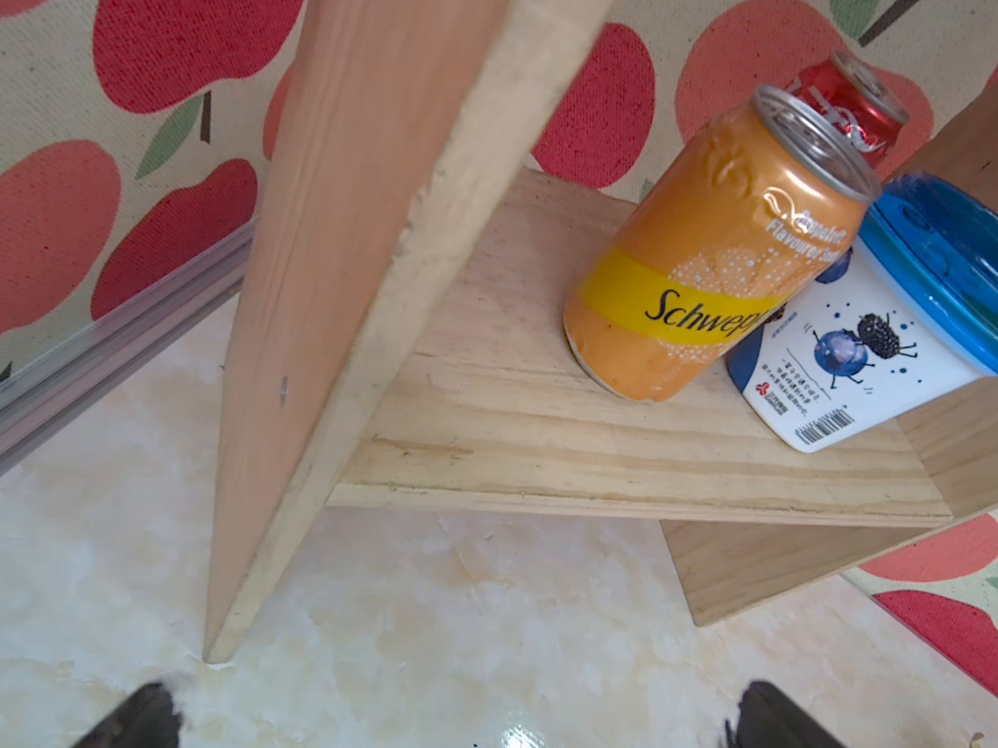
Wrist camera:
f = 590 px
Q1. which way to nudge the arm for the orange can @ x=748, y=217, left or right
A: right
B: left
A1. A

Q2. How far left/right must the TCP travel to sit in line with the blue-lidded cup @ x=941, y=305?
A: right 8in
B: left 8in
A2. A

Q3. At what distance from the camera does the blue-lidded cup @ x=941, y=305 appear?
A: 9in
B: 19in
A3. A

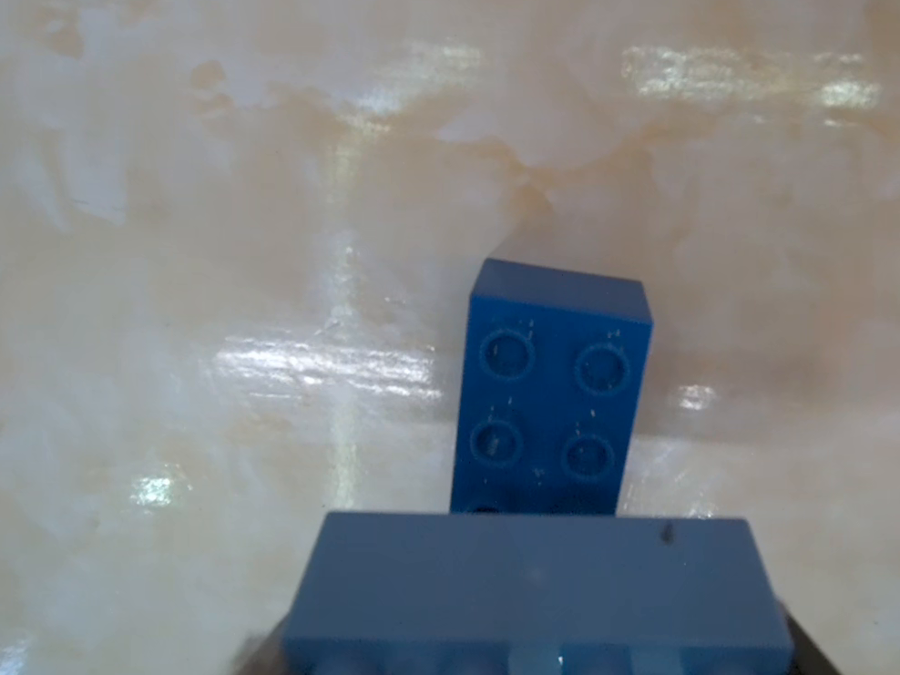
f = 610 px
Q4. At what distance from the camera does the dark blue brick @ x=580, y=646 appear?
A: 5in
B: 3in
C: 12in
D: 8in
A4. B

